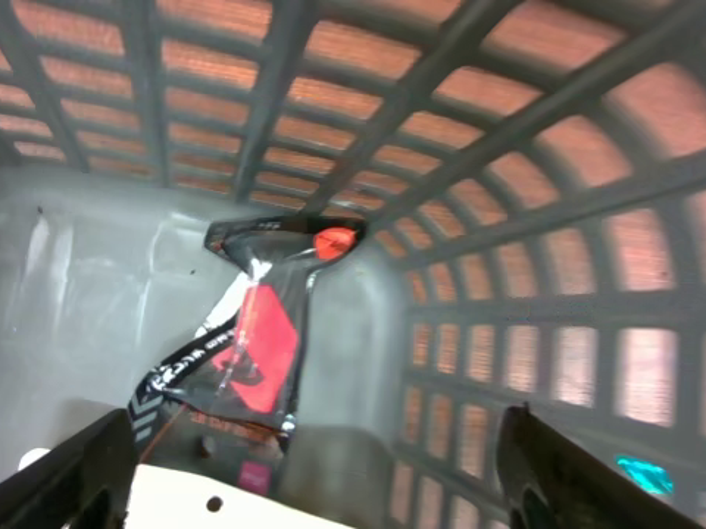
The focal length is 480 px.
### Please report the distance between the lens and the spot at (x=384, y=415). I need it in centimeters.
24.5 cm.

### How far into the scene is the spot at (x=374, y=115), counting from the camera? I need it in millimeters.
Roughly 138 mm from the viewpoint.

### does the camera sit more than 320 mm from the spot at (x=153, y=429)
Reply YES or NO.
NO

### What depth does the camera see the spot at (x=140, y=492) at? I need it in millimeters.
196 mm or so.

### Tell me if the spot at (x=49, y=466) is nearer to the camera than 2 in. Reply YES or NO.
NO

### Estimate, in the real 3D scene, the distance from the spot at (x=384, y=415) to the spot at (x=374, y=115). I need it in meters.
The distance is about 0.161 m.

